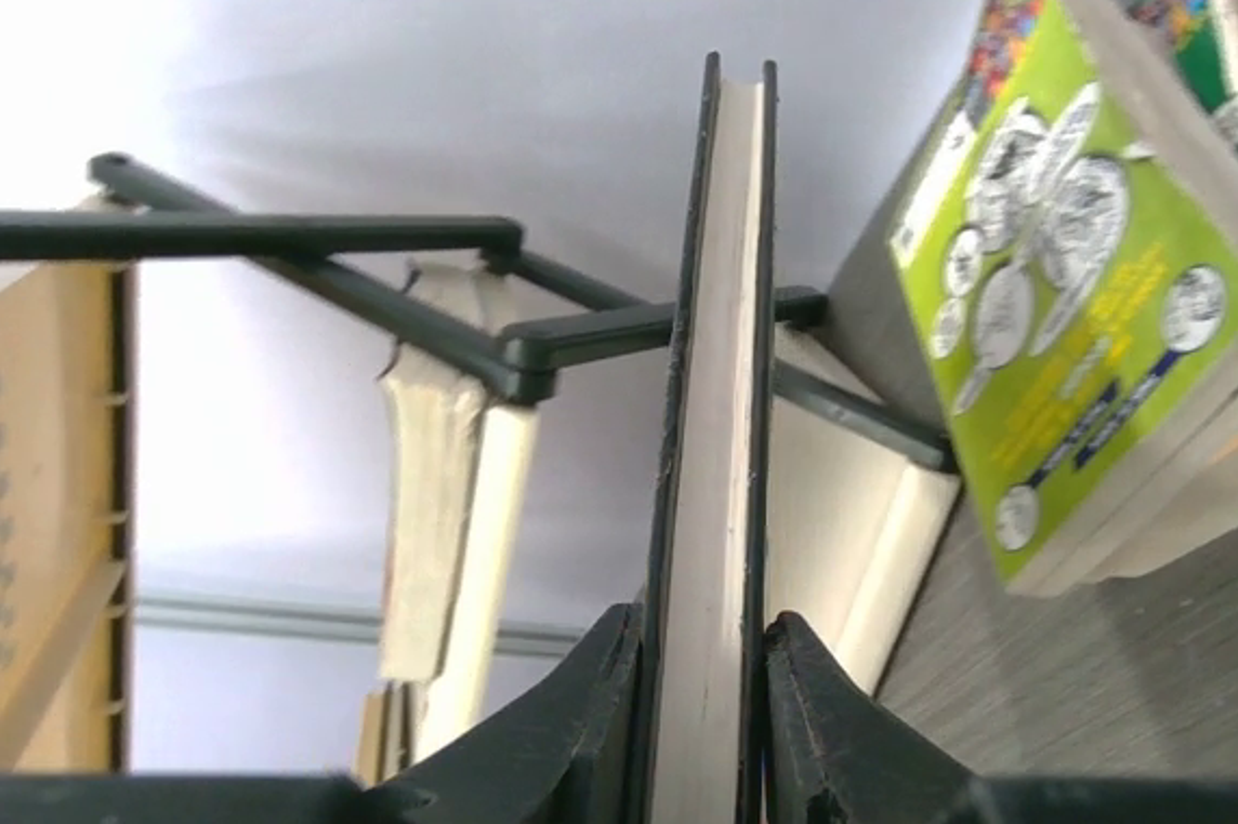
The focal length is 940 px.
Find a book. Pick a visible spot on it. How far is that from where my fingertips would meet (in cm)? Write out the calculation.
Where the fingertips would meet: at (701, 629), depth ≈ 14.9 cm
Book: at (1130, 303), depth ≈ 26.7 cm
Ahead = object depth - fingertip depth = 26.7 - 14.9 = 11.8 cm
Right of the fingertips ≈ 12.1 cm
Down from the fingertips ≈ -7.9 cm
Straight-line distance = sqrt(ahead^2 + right^2 + down^2) = sqrt(11.8^2 + 12.1^2 + (-7.9)^2) = 18.7 cm
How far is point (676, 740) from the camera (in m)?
0.123
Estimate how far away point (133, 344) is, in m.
0.537
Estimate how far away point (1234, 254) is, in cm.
23.1
